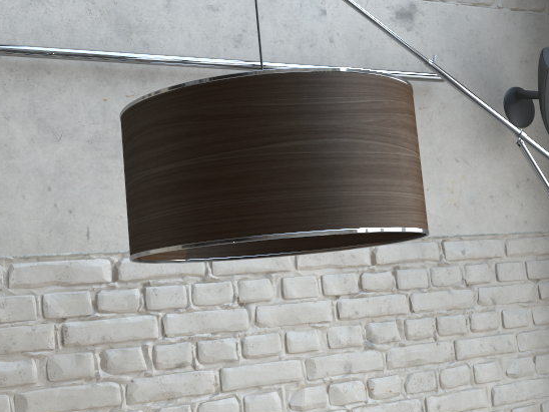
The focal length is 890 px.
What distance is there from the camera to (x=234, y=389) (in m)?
2.38

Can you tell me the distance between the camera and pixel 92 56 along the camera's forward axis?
2.24 metres

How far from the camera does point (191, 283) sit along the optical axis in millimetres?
2366

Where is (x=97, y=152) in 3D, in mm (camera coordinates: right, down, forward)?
(-457, -137, 2270)

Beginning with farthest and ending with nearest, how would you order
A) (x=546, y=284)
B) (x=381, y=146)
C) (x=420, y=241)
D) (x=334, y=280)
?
(x=546, y=284) > (x=420, y=241) > (x=334, y=280) > (x=381, y=146)

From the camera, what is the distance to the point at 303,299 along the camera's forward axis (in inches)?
99.7

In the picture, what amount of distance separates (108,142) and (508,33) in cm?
155

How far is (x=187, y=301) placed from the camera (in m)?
2.34

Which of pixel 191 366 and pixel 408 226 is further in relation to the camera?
pixel 191 366

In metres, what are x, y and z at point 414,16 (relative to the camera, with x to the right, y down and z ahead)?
(0.45, -0.62, 2.90)

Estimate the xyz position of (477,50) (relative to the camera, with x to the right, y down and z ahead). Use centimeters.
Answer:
(68, -52, 302)

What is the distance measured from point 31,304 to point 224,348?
0.54 metres

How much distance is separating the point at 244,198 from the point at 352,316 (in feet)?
4.19

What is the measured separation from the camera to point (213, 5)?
2.51 meters

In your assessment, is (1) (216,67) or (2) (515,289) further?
(2) (515,289)

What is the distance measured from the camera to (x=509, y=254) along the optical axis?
9.73ft

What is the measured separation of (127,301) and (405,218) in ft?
3.25

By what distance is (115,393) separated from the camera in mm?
2207

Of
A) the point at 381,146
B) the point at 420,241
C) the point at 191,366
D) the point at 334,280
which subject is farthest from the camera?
the point at 420,241

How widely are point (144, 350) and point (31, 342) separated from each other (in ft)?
0.97

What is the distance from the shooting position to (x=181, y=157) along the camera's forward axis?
4.76ft

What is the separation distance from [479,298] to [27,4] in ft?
5.39

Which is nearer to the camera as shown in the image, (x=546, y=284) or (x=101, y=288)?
(x=101, y=288)
